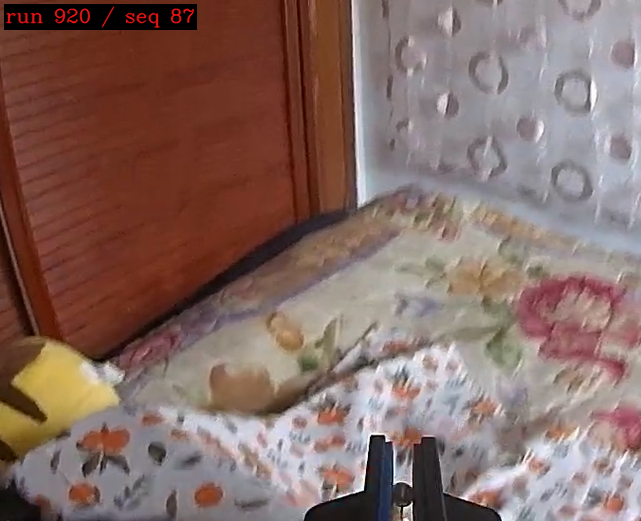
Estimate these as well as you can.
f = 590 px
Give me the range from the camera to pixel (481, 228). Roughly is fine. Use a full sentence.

The camera's distance to pixel (481, 228) comes out to 1310 mm.

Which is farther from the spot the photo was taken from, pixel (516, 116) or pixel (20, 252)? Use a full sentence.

In terms of distance to the camera, between pixel (516, 116) and pixel (20, 252) the larger belongs to pixel (516, 116).

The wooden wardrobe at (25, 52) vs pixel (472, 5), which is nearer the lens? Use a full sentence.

Of pixel (472, 5) and the wooden wardrobe at (25, 52), the one nearer the lens is the wooden wardrobe at (25, 52).

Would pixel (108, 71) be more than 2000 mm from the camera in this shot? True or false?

false

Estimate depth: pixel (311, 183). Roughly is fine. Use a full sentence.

The camera is separated from pixel (311, 183) by 1423 mm.

